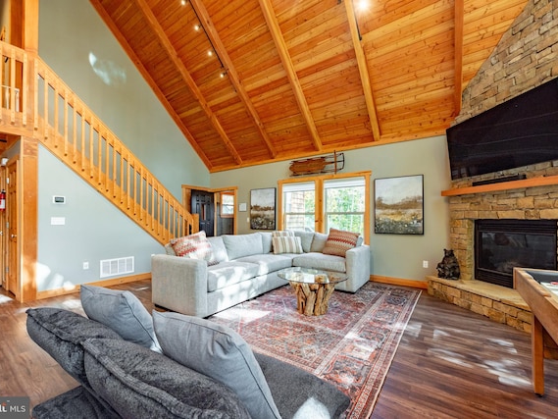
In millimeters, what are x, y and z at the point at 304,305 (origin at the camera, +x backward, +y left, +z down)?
(-3108, -298, 1139)

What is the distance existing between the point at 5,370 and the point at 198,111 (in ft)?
18.5

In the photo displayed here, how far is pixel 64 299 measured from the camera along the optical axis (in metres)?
3.61

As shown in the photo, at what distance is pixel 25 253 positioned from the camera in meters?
3.52

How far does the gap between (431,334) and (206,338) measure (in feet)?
8.83

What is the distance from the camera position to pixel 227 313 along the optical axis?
314 cm

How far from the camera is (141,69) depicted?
6.12 meters

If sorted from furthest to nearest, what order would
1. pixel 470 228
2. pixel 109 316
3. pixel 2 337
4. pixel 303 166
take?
1. pixel 303 166
2. pixel 470 228
3. pixel 2 337
4. pixel 109 316

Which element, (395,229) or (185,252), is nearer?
(185,252)

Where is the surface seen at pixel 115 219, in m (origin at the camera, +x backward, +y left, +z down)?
(-4.60, 2.90, 0.18)

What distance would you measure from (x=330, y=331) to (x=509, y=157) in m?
2.94

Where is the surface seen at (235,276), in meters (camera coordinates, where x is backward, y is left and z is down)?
(-3.36, 0.56, 0.86)

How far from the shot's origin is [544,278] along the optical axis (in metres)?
1.88

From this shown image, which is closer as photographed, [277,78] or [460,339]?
[460,339]

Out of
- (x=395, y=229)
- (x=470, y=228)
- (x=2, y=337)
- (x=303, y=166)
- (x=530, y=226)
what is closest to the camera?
(x=2, y=337)

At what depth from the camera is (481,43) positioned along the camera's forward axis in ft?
11.6

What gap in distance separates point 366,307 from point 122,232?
4.24 m

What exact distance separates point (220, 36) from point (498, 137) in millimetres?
4646

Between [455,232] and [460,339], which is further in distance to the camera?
[455,232]

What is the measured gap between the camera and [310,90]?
16.0ft

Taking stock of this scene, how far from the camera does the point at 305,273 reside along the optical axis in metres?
3.52

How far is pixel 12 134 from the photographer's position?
11.8 ft

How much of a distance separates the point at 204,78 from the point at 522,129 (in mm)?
5355
